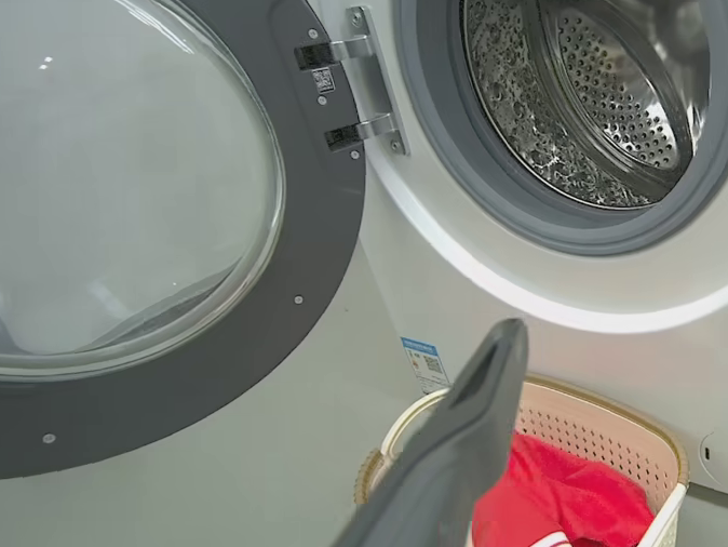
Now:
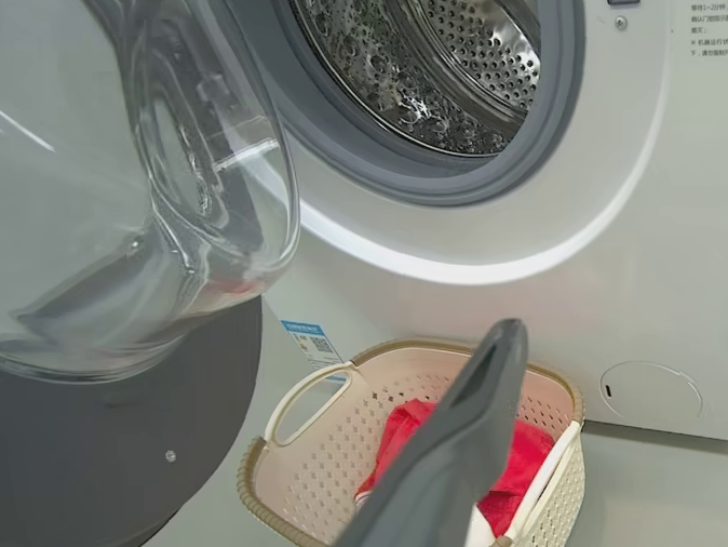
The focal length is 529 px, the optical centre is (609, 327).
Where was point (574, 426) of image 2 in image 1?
[680, 489]
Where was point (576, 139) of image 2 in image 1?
[723, 210]
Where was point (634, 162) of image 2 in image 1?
out of view
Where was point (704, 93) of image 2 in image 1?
out of view
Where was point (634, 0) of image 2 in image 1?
out of view
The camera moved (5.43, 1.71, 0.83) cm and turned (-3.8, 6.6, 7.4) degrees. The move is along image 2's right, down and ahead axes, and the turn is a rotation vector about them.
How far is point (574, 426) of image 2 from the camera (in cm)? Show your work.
In image 1: (680, 489)
Lens distortion: small
With the camera's turn undone = (680, 489) rotated by (3.8, -6.6, -7.4) degrees = (636, 444)
Disparity in x = 636 - 574 = 62 px
Pixels from centre = 636 - 609 = 27 px
Depth = (focal length * move right - pixels from centre * move ahead) / disparity = (529 * 5.43 - 27 * 0.83) / 62 = (2872.47 - 22.41) / 62 = 2850.06 / 62 = 46.0 cm
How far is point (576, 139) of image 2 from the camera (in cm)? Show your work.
In image 1: (723, 210)
Lens distortion: small
With the camera's turn undone = (723, 210) rotated by (3.8, -6.6, -7.4) degrees = (644, 165)
Disparity in x = 644 - 576 = 68 px
Pixels from centre = 644 - 609 = 35 px
Depth = (focal length * move right - pixels from centre * move ahead) / disparity = (529 * 5.43 - 35 * 0.83) / 68 = (2872.47 - 29.05) / 68 = 2843.42 / 68 = 41.8 cm
